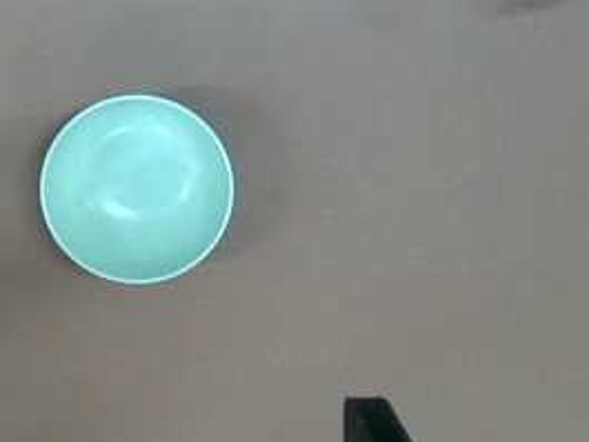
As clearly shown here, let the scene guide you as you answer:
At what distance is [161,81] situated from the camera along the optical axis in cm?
61.5

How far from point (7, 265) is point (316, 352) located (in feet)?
0.80

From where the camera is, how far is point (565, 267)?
27.18 inches

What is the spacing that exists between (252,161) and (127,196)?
3.75 inches

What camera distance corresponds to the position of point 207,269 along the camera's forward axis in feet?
2.15

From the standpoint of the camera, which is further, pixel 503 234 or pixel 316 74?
pixel 503 234

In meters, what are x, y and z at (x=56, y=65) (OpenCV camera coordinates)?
(-0.172, -0.112, 0.602)

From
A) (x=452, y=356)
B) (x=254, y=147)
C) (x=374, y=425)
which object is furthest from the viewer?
(x=452, y=356)

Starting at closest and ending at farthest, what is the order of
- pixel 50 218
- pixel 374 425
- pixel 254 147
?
pixel 374 425, pixel 50 218, pixel 254 147

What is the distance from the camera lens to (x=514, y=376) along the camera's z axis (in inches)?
27.84

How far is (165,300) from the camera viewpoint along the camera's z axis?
0.66 m

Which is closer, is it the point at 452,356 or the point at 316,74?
the point at 316,74

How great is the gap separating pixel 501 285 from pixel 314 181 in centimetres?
16.1

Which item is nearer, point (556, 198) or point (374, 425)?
point (374, 425)

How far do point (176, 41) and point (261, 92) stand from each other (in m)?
0.07

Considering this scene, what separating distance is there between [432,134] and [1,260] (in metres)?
0.33

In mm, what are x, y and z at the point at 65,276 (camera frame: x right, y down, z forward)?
(-172, 43, 642)

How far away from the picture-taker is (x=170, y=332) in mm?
664

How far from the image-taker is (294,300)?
0.67 metres

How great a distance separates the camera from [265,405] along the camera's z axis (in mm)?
688

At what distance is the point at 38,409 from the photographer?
26.21 inches

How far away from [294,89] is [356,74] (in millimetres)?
46

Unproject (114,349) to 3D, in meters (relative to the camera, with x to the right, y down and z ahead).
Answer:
(-0.138, 0.098, 0.662)
